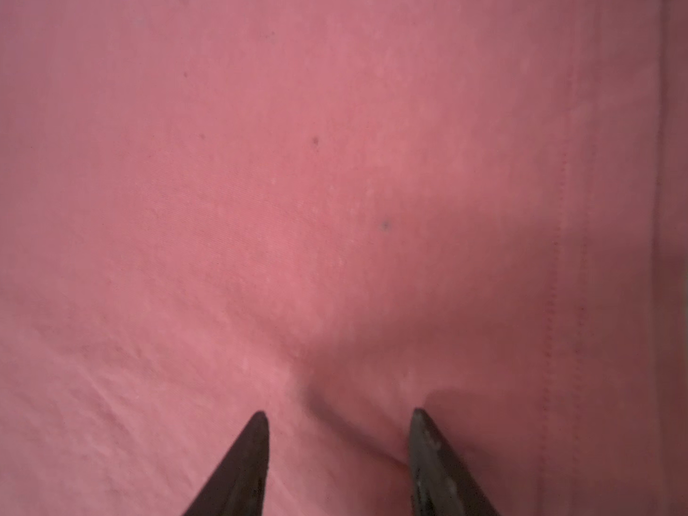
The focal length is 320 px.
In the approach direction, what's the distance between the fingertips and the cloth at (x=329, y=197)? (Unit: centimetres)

Around 5 centimetres forward.

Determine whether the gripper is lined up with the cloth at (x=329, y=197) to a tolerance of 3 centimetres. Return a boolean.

False

